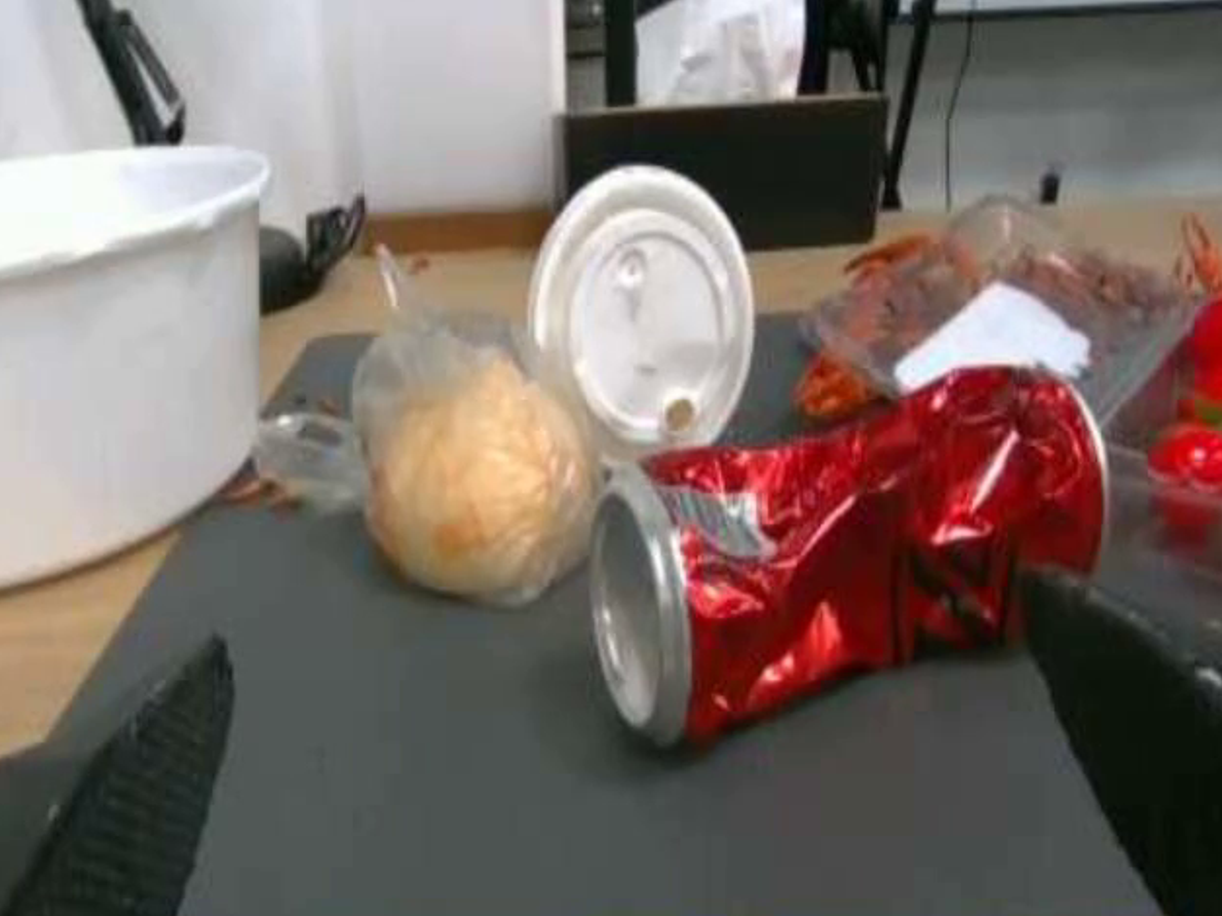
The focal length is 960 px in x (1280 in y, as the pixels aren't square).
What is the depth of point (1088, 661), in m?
0.11
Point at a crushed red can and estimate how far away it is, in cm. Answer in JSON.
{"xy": [757, 572], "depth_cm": 23.9}
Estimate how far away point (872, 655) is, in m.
0.26
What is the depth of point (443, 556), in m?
0.31
